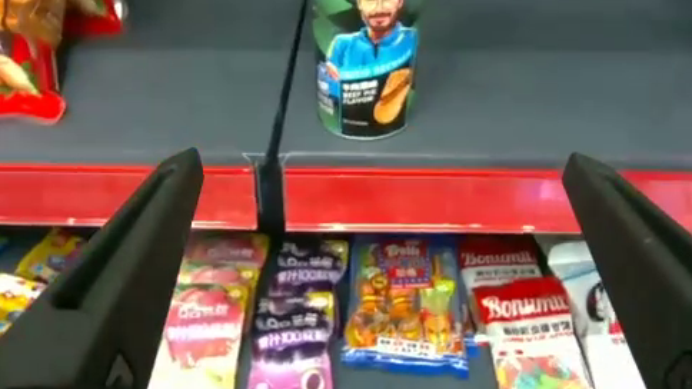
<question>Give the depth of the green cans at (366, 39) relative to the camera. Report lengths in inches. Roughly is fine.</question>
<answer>Depth: 10 in.</answer>
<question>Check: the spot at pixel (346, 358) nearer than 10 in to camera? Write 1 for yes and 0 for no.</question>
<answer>0</answer>
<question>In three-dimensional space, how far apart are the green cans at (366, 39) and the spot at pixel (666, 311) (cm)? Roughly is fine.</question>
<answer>I get 20 cm.</answer>
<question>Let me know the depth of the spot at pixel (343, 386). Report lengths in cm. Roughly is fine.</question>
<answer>Close to 59 cm.</answer>
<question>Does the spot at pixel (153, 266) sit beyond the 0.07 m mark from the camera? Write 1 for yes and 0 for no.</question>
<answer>1</answer>
